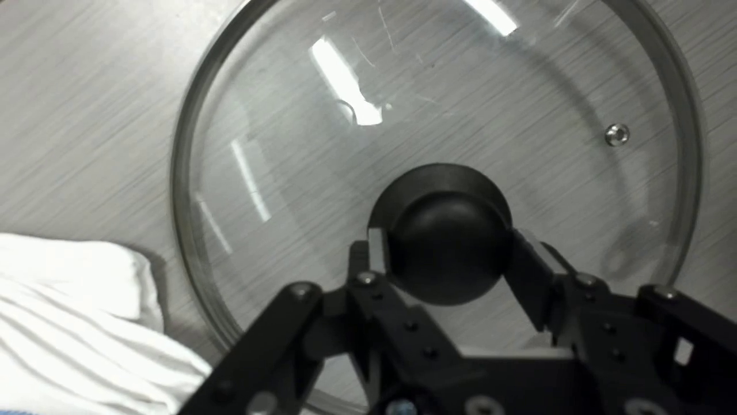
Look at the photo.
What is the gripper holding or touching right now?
A round black knob
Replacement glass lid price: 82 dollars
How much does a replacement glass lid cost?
A replacement glass lid costs 82 dollars.
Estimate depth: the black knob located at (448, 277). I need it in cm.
Its depth is about 15.5 cm.
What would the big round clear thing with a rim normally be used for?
Covering a pot or pan
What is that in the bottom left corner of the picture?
A white cloth
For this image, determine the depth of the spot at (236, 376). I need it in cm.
The camera is 8.9 cm from the spot at (236, 376).
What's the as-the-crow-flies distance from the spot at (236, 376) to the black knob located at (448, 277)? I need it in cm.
Roughly 8.7 cm.
